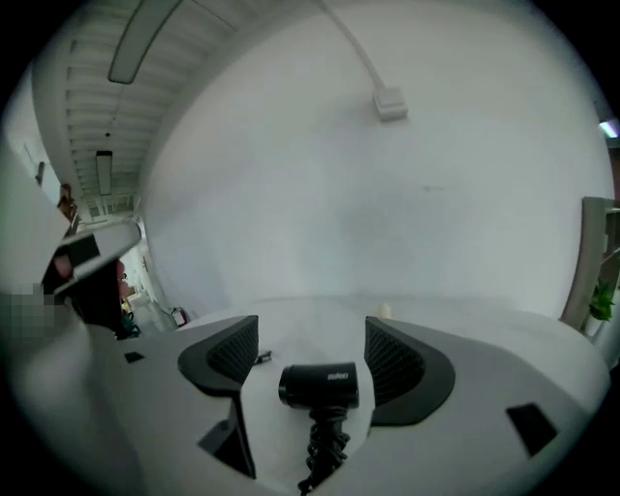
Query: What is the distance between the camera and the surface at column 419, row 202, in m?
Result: roughly 0.340 metres
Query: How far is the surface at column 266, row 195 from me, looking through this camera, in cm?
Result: roughly 51.4 centimetres
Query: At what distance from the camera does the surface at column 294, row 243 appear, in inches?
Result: roughly 20.1 inches
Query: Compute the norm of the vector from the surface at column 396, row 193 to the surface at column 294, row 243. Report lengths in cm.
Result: roughly 35.8 centimetres
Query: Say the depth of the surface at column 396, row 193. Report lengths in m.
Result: roughly 0.359 metres
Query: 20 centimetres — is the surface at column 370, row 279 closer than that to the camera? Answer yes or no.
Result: no
